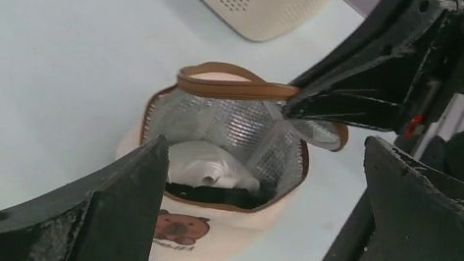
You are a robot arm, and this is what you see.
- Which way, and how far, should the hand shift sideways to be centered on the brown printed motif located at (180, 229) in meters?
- Left 0.08 meters.
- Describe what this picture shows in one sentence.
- A black gripper holds the brown-trimmed edge of a pale pouch with a grey lining and something whitish inside, on a light surface.
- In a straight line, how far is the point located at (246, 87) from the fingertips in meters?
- 0.11 meters.
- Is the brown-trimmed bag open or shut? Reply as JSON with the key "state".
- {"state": "open"}
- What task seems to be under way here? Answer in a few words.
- Opening or closing a small bag
